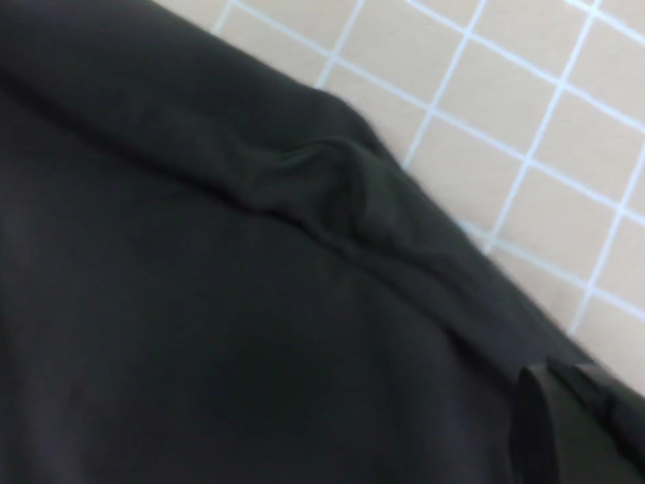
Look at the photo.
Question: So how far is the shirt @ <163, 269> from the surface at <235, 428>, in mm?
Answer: approximately 66 mm

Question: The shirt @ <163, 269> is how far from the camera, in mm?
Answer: approximately 233 mm

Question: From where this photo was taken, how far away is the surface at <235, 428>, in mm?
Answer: approximately 227 mm

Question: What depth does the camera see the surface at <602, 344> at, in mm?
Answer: approximately 258 mm

